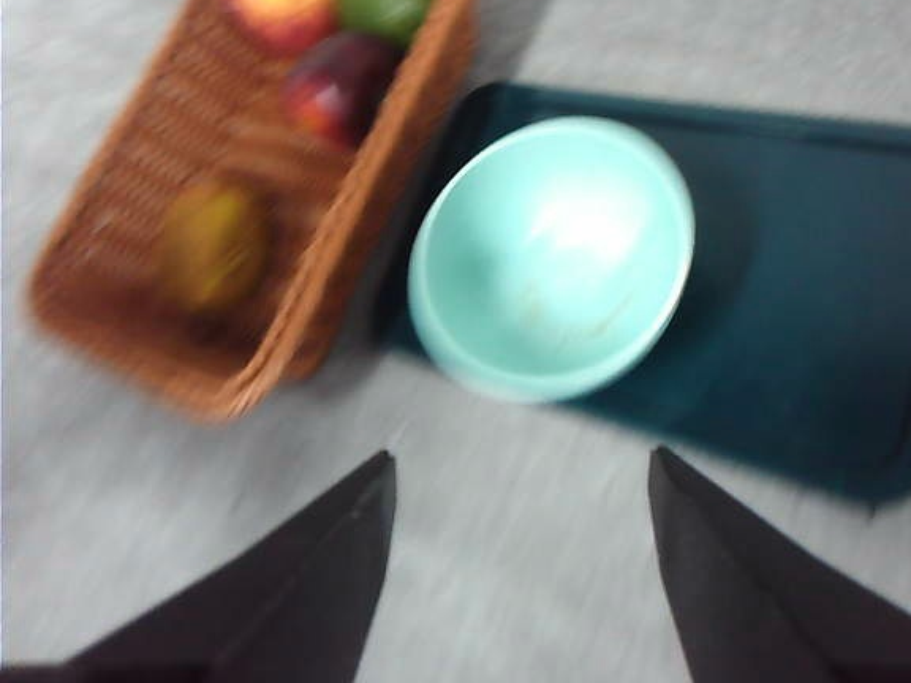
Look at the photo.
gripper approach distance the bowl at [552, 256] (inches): 9.3
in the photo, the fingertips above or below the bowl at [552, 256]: below
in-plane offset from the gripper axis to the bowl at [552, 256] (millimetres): 17 to the right, 36 down
